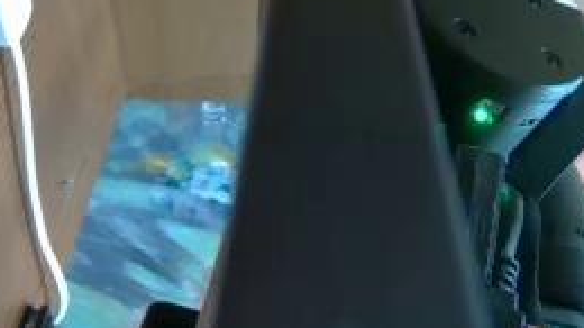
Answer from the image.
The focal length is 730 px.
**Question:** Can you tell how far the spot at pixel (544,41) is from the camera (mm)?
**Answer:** 211

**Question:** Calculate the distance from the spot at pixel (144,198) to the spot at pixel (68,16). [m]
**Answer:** 0.450

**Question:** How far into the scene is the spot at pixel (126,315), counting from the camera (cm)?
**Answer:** 129.8

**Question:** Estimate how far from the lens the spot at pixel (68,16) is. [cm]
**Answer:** 71.7

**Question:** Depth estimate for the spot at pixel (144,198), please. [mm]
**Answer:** 1121

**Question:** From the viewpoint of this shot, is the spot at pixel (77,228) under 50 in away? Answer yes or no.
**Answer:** yes

